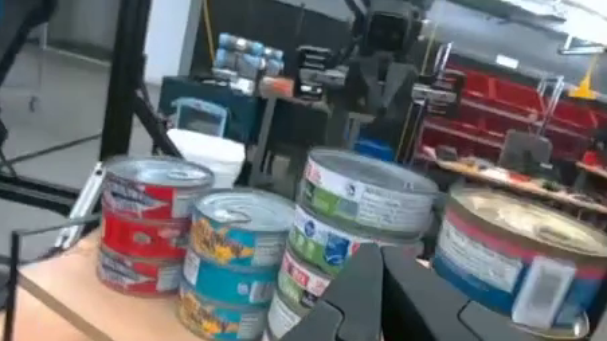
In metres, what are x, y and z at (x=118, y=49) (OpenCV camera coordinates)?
(-0.281, -0.185, 0.698)

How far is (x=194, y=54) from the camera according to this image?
184.86 inches

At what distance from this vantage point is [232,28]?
14.782ft

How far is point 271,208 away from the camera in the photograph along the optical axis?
1.148 ft

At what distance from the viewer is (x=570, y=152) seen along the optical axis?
3.73m

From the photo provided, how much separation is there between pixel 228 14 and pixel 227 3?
0.340 feet

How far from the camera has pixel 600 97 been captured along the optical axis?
152.01 inches

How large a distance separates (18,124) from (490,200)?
14.187ft

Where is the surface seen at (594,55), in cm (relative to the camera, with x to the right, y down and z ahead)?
(272.0, -107.8, 386.5)

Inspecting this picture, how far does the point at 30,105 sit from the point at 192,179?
475.2cm

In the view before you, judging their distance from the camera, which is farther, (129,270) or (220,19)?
(220,19)

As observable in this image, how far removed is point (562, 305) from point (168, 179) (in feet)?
0.97

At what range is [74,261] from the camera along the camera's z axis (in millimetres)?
381

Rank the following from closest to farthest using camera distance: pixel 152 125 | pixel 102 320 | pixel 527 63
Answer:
pixel 102 320
pixel 152 125
pixel 527 63

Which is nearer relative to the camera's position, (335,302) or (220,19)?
(335,302)

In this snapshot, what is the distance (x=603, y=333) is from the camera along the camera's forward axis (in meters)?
2.61

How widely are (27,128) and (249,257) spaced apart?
13.397 feet

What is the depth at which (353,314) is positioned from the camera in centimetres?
6.8

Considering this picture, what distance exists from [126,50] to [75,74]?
5.72 m

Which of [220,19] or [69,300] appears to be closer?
[69,300]

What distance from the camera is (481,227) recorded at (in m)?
0.20

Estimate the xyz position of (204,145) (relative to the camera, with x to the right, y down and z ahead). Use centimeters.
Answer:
(-53.1, -13.2, 242.2)

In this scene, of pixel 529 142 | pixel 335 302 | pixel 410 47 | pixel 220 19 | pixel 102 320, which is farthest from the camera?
pixel 220 19
